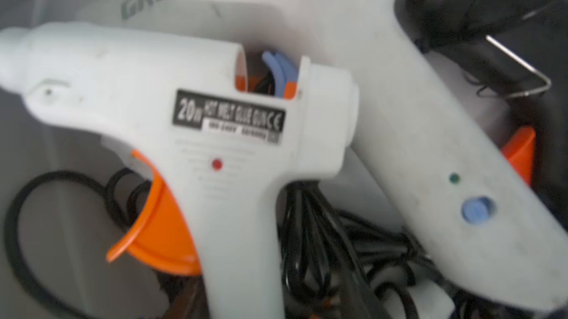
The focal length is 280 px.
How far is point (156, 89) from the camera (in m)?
0.072
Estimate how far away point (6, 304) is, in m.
0.084
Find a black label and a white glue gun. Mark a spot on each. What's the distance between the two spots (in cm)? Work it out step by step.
Black label: pixel (210, 114), depth ≈ 7.0 cm
White glue gun: pixel (149, 89), depth ≈ 7.2 cm
Difference across the image ≈ 1.7 cm
Depth difference = 7.2 − 7.0 = 0.2 cm
Total distance = √(difference across the image² + depth difference²) = √(1.7² + 0.2²) = 1.7 cm
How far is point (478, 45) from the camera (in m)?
0.126
